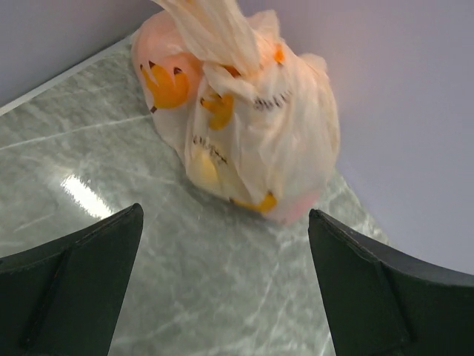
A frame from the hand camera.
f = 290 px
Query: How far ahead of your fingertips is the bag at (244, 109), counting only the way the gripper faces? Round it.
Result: Estimated 11 cm.
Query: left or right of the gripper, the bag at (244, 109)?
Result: Going by the photo, right.
